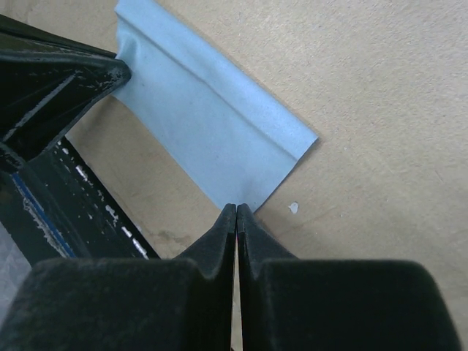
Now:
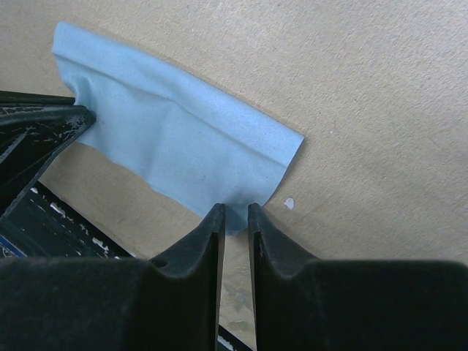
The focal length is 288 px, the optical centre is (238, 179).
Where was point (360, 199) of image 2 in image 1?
[360, 216]
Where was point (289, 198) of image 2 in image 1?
[295, 203]
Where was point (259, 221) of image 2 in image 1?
on the gripper
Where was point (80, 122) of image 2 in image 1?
moved
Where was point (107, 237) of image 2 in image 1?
[120, 207]
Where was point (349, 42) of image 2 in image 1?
[376, 69]
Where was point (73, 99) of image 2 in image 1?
moved
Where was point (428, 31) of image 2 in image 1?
[450, 73]
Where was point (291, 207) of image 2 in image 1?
[294, 211]
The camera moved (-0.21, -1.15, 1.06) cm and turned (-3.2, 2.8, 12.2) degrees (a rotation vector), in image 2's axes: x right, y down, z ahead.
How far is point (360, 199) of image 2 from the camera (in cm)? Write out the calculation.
Same point in image 1: (360, 216)
Lens distortion: small
Without the rotation = (360, 216) rotated by (3.2, -2.8, -12.2) degrees = (347, 175)
Disparity in y = 175 − 199 = -24 px
Pixels from centre = 175 − 179 = -4 px
Depth = (focal length × move down − pixels from centre × move ahead) ÷ disparity = (288 × (-1.15) − (-4) × 1.06) ÷ (-24) = (-331.2 − (-4.24)) ÷ (-24) = -326.96 ÷ (-24) = 13.6 cm
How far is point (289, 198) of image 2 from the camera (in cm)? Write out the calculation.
Same point in image 1: (295, 203)
Lens distortion: small
Without the rotation = (295, 203) rotated by (3.2, -2.8, -12.2) degrees = (283, 176)
Disparity in y = 176 − 198 = -22 px
Pixels from centre = 176 − 179 = -3 px
Depth = (focal length × move down − pixels from centre × move ahead) ÷ disparity = (288 × (-1.15) − (-3) × 1.06) ÷ (-22) = (-331.2 − (-3.18)) ÷ (-22) = -328.02 ÷ (-22) = 14.9 cm
